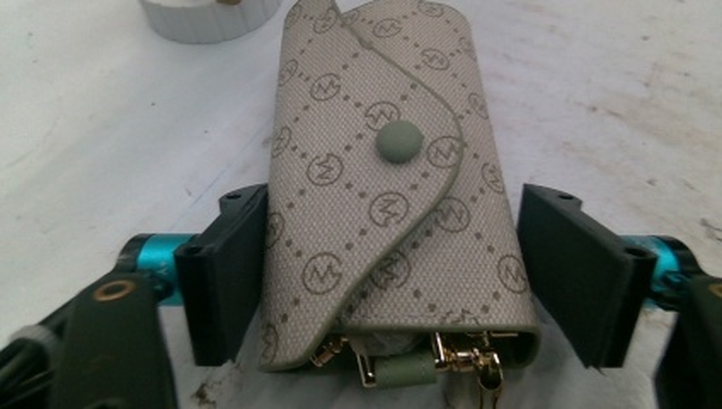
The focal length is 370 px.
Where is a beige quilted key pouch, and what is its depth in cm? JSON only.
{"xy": [397, 285], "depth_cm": 7.4}
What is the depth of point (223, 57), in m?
0.145
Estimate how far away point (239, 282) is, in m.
0.070
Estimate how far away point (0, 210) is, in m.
0.115
